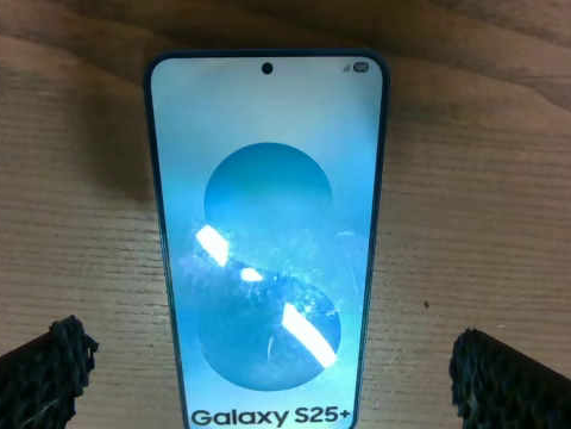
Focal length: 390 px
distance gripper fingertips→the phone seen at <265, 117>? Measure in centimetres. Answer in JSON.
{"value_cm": 7}
